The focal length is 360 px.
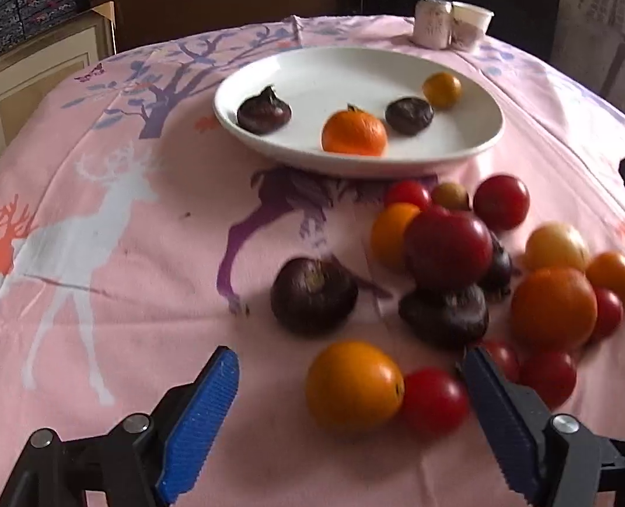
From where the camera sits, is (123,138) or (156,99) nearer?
(123,138)

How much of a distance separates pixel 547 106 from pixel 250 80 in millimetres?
368

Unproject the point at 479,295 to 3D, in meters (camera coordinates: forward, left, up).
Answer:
(0.160, -0.081, -0.021)

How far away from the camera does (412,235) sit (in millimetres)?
150

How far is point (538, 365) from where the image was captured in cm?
12.8

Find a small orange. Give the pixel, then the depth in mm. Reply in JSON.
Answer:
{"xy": [442, 90], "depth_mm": 304}

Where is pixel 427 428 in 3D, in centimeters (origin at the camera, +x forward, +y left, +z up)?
(12.3, -4.4, -6.9)

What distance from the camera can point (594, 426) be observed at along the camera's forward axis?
0.386 ft

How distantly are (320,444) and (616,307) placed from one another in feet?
0.556

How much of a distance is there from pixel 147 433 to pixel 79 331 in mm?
136

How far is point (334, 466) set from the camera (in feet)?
0.417

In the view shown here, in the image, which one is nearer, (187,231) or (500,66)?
(187,231)

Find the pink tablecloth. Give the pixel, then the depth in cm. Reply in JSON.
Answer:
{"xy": [80, 285], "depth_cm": 19.1}

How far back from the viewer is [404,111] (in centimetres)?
27.7

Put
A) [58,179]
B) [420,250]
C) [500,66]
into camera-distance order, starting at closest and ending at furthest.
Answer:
[420,250]
[58,179]
[500,66]

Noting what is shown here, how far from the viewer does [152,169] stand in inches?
10.73

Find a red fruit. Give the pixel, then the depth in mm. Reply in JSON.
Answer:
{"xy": [435, 400], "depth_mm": 123}

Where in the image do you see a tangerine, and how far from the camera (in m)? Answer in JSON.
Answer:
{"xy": [355, 131], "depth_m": 0.225}

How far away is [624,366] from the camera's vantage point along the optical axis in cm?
13.6

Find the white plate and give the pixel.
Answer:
(472,142)

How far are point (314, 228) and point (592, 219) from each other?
0.722ft

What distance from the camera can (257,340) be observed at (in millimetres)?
170
